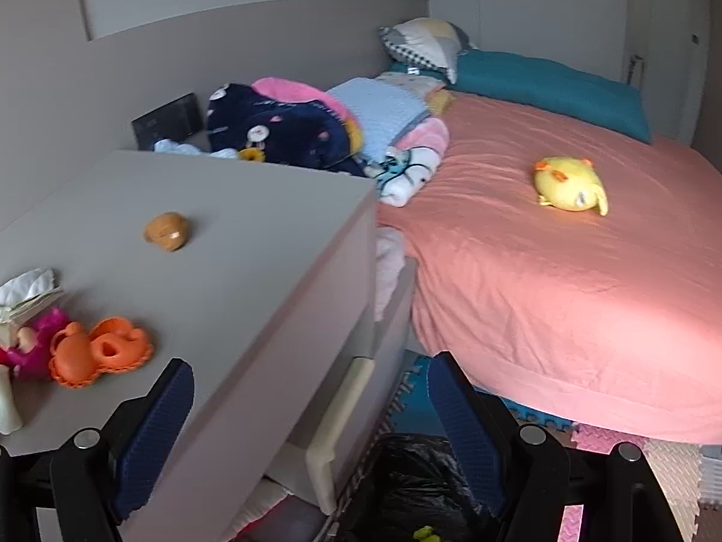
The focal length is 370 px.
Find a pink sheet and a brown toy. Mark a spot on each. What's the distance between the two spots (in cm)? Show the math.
Pink sheet: pixel (555, 284), depth ≈ 64.9 cm
Brown toy: pixel (168, 229), depth ≈ 32.4 cm
Offset across the image ≈ 63.9 cm
Depth offset = 64.9 - 32.4 = 32.5 cm
Straight-line distance = √(offset across the image² + depth offset²) = √(63.9² + 32.5²) = 71.7 cm
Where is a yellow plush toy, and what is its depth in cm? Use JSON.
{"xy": [568, 183], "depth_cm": 75.1}
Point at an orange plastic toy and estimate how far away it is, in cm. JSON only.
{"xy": [114, 347], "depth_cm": 22.6}
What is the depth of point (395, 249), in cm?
73.7
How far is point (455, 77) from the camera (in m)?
1.525
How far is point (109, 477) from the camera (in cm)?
6.7
